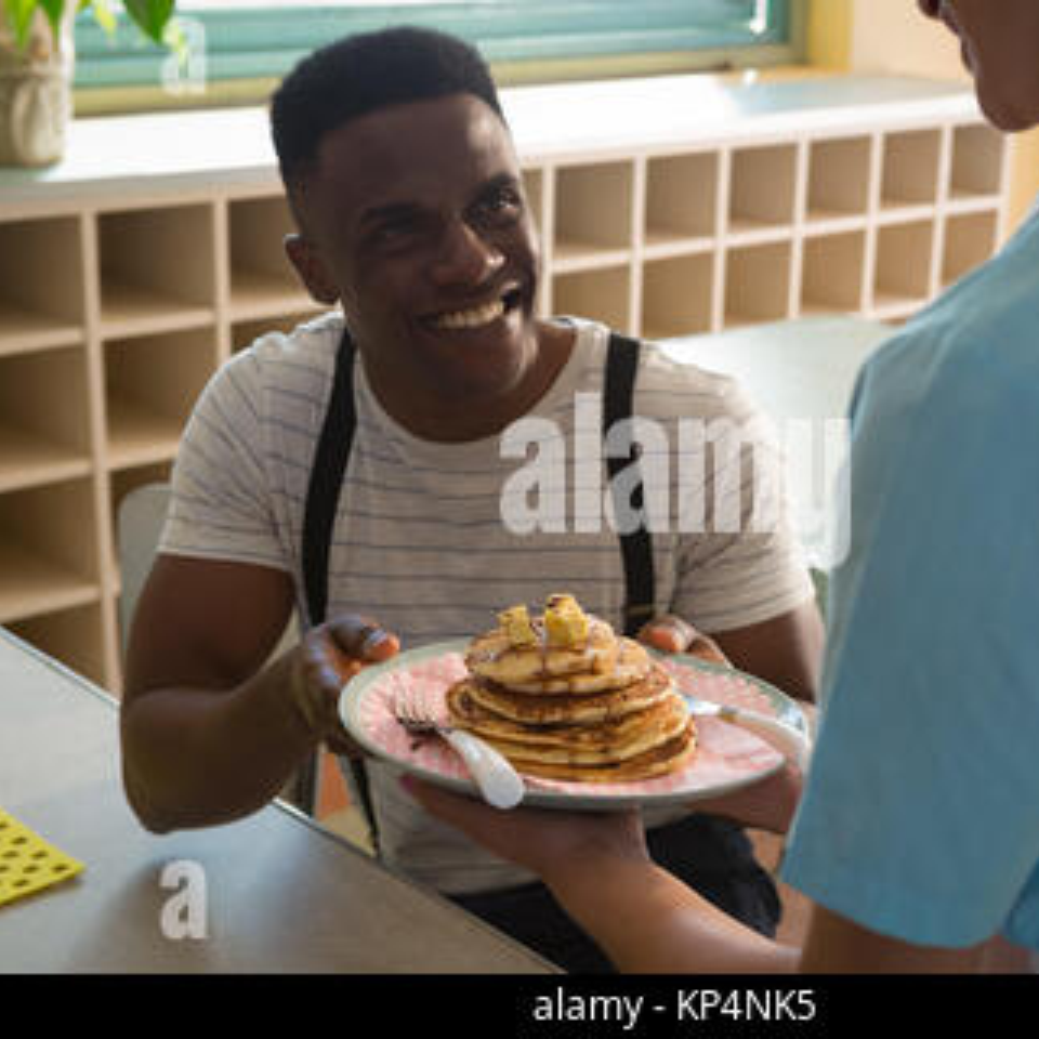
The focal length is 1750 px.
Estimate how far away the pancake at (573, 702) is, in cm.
115.0
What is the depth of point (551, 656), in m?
1.174
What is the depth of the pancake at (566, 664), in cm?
116.5
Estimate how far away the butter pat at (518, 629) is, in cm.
118.8
